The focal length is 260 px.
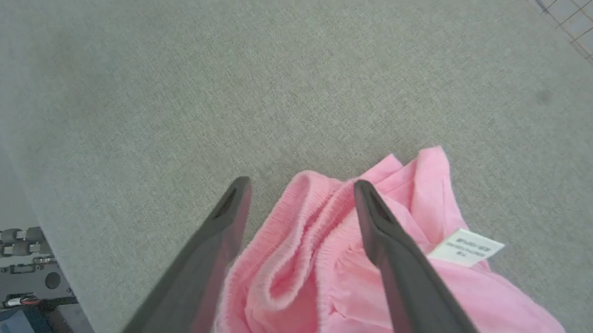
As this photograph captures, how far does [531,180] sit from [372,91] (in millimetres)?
134

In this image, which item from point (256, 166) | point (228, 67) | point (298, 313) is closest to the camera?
point (298, 313)

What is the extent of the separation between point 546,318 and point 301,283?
0.521ft

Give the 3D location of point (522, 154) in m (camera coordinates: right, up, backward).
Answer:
(0.171, 0.009, -0.196)

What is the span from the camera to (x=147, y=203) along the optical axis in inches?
7.70

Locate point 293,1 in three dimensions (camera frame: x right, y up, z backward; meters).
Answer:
(-0.002, 0.151, -0.234)

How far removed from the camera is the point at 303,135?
0.200m

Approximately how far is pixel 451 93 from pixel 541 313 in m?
0.163

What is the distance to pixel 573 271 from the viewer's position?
0.575 ft

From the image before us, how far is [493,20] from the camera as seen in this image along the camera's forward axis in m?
0.234

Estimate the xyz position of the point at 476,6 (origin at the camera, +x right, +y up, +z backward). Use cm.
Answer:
(16.9, 15.0, -23.8)

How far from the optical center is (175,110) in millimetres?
210

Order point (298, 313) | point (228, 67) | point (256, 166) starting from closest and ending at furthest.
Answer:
1. point (298, 313)
2. point (256, 166)
3. point (228, 67)

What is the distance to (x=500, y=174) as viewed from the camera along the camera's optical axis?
0.192m

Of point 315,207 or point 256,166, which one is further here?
point 256,166

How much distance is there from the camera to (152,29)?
0.232 m

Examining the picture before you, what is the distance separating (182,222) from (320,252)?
10.2 centimetres

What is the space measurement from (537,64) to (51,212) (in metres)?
0.425

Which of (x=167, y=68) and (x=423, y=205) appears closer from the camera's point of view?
(x=423, y=205)

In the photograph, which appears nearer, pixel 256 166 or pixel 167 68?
pixel 256 166

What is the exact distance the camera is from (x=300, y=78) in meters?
0.212

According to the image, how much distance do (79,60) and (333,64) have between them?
0.774 ft

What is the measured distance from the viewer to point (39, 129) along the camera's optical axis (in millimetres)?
220
